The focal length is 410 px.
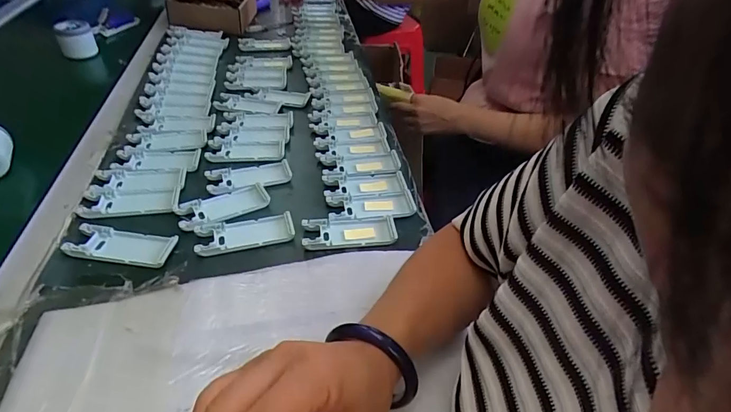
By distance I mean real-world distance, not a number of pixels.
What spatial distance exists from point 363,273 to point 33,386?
0.927ft

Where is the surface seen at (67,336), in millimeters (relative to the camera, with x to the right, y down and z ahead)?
(-255, 112, 354)

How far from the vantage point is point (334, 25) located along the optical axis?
95.7 centimetres

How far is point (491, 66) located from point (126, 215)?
0.58 m

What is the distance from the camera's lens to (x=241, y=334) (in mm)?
362

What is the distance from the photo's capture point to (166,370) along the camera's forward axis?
33.3cm

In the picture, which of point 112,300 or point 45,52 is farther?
point 45,52

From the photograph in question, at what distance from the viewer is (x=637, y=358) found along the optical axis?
0.20 meters

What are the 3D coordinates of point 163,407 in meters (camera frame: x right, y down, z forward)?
(-0.153, 0.152, 0.312)

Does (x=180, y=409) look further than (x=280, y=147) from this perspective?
No

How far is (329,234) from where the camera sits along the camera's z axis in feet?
1.55

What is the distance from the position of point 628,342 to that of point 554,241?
0.06 meters

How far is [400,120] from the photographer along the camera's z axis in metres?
0.75

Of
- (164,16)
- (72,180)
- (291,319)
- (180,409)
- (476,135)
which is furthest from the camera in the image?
(164,16)

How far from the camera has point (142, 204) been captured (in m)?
0.48

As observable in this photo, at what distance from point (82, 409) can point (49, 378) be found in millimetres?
42

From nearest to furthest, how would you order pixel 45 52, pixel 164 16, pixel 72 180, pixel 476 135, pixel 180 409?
pixel 180 409
pixel 72 180
pixel 476 135
pixel 164 16
pixel 45 52

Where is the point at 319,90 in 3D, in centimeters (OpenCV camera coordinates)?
(-8.0, -19.8, 71.2)

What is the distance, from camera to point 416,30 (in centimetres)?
169.0

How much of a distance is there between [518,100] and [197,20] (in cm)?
68.1

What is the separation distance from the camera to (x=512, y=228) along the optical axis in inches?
11.43

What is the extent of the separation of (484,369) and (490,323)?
3.3 centimetres

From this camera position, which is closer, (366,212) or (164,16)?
(366,212)
